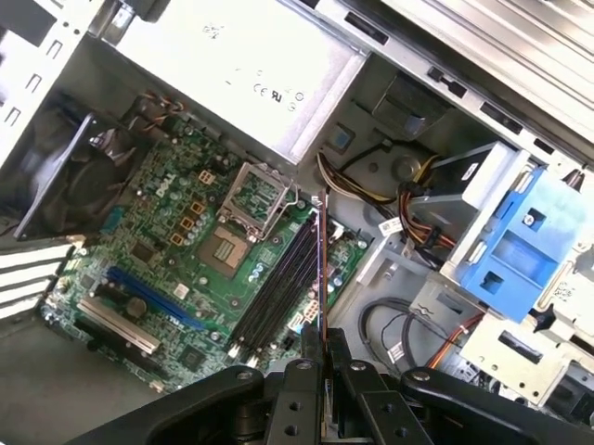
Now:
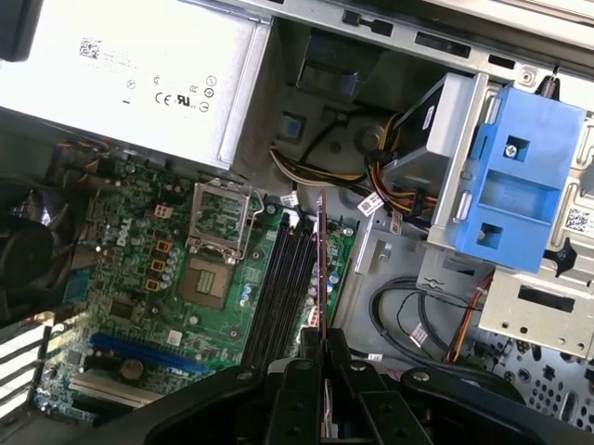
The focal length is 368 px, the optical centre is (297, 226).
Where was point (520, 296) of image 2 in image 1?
[499, 339]
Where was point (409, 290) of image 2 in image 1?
[399, 311]
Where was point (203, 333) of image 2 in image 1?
[208, 294]
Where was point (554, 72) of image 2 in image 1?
[582, 168]
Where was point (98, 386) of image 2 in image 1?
[102, 313]
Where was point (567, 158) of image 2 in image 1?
[571, 240]
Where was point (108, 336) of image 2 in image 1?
[122, 272]
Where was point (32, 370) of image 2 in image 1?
[47, 282]
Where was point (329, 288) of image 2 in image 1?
[331, 289]
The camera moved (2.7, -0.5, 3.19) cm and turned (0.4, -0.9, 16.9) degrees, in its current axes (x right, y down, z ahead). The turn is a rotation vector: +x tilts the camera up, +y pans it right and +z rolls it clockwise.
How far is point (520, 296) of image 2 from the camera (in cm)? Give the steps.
In image 1: (499, 339)
Lens distortion: small
With the camera's turn undone = (499, 339) rotated by (-0.4, 0.9, -16.9) degrees = (532, 278)
Parallax in y = 278 - 296 = -18 px
Pixels from centre = 278 - 226 = 52 px
Depth = (focal length * move down - pixels from centre * move ahead) / parallax = (368 * (-0.5) - 52 * 3.19) / (-18) = (-184 - 165.88) / (-18) = -349.88 / (-18) = 19.4 cm
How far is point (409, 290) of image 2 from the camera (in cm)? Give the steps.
In image 1: (399, 311)
Lens distortion: small
With the camera's turn undone = (399, 311) rotated by (-0.4, 0.9, -16.9) degrees = (426, 280)
Parallax in x = 426 - 409 = 17 px
Pixels from centre = 426 - 297 = 129 px
Depth = (focal length * move right - pixels from centre * move ahead) / parallax = (368 * 2.7 - 129 * 3.19) / 17 = (993.6 - 411.51) / 17 = 582.09 / 17 = 34.2 cm
